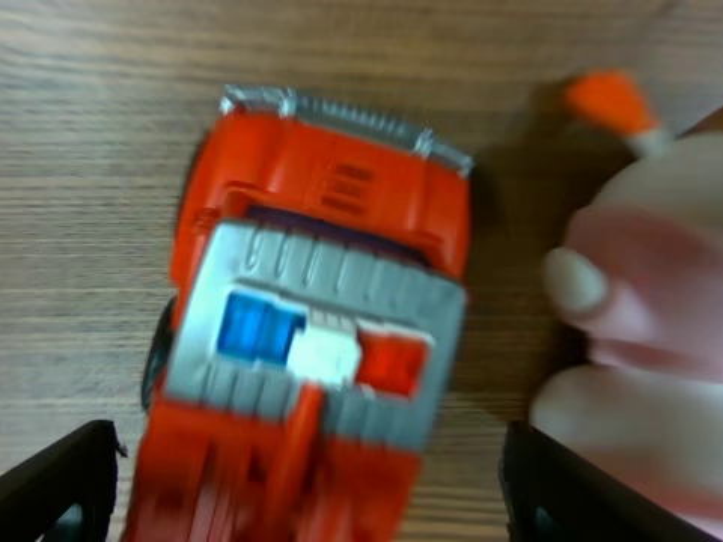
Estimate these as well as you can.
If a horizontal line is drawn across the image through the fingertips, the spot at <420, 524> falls below it.
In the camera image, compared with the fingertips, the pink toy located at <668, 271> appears higher.
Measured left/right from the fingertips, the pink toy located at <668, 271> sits 7.4 cm right.
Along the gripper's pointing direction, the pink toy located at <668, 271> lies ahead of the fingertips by 1.9 cm.
